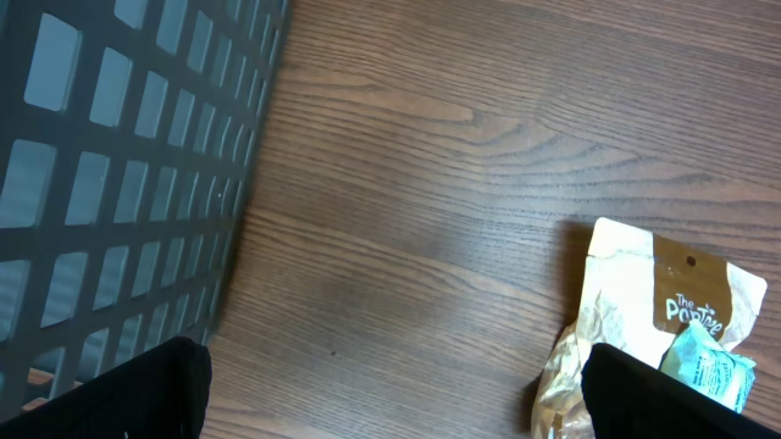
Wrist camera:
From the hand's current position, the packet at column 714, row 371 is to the right.
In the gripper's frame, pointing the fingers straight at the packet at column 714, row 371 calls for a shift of 20 cm right and 11 cm down.
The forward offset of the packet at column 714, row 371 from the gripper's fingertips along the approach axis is 10 cm.
